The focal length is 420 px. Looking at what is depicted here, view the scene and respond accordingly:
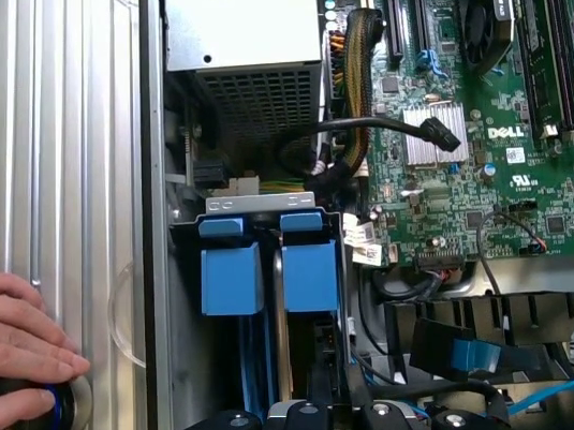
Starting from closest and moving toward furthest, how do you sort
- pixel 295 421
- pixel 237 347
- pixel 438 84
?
pixel 295 421 < pixel 237 347 < pixel 438 84

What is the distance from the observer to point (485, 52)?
268mm

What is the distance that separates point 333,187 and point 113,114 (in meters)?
0.216

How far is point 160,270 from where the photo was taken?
158 mm

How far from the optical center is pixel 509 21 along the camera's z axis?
247mm

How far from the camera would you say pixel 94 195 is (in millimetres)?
347

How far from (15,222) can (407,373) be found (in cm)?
32.2

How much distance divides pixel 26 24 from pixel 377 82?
0.304 meters

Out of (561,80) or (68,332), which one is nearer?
(561,80)

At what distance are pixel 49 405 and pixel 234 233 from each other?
0.219 metres

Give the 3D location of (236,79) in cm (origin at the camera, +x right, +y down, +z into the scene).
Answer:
(-2.1, -5.8, 18.2)

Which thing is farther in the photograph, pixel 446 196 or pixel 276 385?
pixel 446 196

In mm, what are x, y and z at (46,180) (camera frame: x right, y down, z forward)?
(-197, -28, 352)

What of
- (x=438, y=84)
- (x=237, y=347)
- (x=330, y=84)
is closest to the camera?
(x=237, y=347)

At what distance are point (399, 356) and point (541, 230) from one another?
0.161m

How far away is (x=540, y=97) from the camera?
29.8cm

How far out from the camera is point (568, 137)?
0.291 meters

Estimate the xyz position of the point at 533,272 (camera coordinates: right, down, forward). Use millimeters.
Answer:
(186, 44, 308)

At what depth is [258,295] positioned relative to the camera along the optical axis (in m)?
0.172

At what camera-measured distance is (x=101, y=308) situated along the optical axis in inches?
13.19

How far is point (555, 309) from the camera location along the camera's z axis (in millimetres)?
220

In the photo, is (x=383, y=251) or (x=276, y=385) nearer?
(x=276, y=385)

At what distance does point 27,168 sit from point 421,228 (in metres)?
0.319
